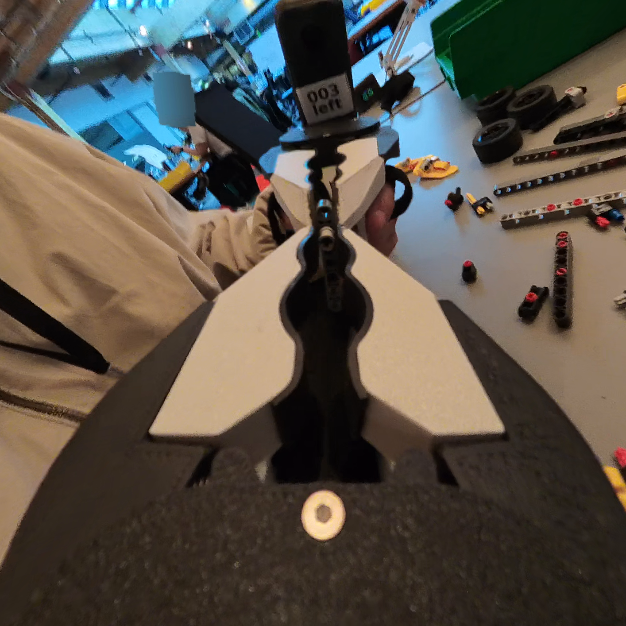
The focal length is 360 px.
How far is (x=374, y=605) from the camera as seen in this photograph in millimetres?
46

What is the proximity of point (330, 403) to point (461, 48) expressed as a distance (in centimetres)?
41.7

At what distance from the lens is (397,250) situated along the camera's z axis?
0.34 m

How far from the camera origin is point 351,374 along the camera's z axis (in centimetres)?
7.7

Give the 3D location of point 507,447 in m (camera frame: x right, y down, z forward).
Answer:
(0.034, 0.023, 0.064)

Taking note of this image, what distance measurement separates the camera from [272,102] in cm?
393.6

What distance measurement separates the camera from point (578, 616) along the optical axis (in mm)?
44

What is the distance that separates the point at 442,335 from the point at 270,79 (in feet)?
17.09

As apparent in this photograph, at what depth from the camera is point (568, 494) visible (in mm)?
57

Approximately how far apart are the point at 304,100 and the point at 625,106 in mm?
270

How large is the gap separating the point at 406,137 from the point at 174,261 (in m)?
0.41

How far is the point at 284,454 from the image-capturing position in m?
0.23

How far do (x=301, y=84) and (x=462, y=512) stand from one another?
0.887 ft

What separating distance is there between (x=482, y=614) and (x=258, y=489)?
0.03 meters

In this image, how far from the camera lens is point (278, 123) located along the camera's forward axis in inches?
153.82

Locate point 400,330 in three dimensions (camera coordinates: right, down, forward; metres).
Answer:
(0.021, 0.004, 0.086)

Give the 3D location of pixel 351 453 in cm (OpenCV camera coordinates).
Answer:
(2.4, 8.2, 22.4)

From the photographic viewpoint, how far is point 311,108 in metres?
0.25
